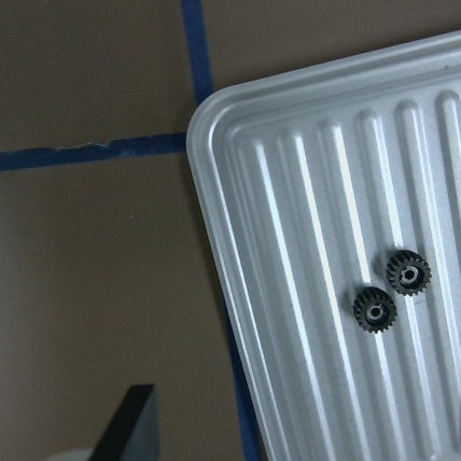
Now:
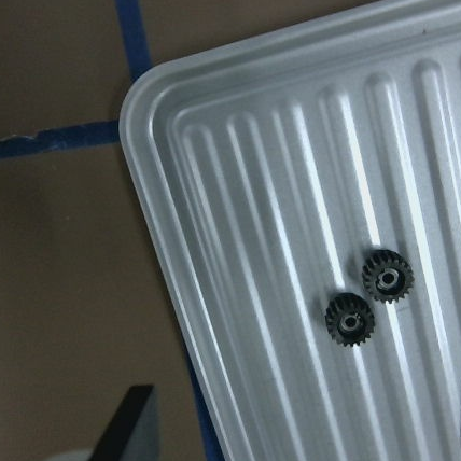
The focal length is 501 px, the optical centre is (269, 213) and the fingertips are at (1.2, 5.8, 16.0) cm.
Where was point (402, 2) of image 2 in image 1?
[429, 43]
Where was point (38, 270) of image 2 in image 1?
[102, 263]
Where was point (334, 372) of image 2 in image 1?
[358, 356]
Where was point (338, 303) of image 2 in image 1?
[366, 295]
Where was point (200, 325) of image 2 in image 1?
[244, 313]
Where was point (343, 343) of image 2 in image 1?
[368, 330]
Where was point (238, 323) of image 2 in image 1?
[276, 311]
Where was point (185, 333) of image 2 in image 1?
[232, 318]
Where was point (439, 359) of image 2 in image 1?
[449, 346]
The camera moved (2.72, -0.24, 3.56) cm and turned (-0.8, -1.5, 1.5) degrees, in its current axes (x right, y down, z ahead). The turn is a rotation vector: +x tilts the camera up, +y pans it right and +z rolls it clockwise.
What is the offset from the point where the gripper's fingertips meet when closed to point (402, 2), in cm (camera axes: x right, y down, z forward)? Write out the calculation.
In image 1: (429, 43)
Lens distortion: small
Without the rotation = (429, 43) rotated by (0.8, 1.5, -1.5) degrees = (440, 29)
Shift in x = 440 - 402 = 38 px
Pixels from centre = 440 - 269 = 171 px
Depth = (focal length · move right - pixels from centre · move ahead) / shift = (501 · 2.72 - 171 · 3.56) / 38 = (1362.72 - 608.76) / 38 = 753.96 / 38 = 19.8 cm
Right of the camera = (x - centre x) · depth / focal length = (402 - 269) · 19.8 / 501 = 5.3 cm
Down from the camera = (y - centre y) · depth / focal length = (2 - 213) · 19.8 / 501 = -8.3 cm
From the fingertips = (right, down, depth) - fingertips = (5.3, -8.3, 19.8) - (1.2, 5.8, 16.0) = (4.1, -14.1, 3.8) cm
Between the fingers? no
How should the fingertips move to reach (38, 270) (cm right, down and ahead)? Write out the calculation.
In image 1: (102, 263)
Lens distortion: small
Without the rotation = (102, 263) rotated by (0.8, 1.5, -1.5) degrees = (118, 260)
Shift in x = 118 - 38 = 80 px
Pixels from centre = 118 - 269 = -151 px
Depth = (focal length · move right - pixels from centre · move ahead) / shift = (501 · 2.72 - (-151) · 3.56) / 80 = (1362.72 - (-537.56)) / 80 = 1900.28 / 80 = 23.8 cm
Right of the camera = (x - centre x) · depth / focal length = (38 - 269) · 23.8 / 501 = -11.0 cm
Down from the camera = (y - centre y) · depth / focal length = (270 - 213) · 23.8 / 501 = 2.7 cm
From the fingertips = (right, down, depth) - fingertips = (-11.0, 2.7, 23.8) - (1.2, 5.8, 16.0) = (-12.2, -3.1, 7.8) cm
Between the fingers? no
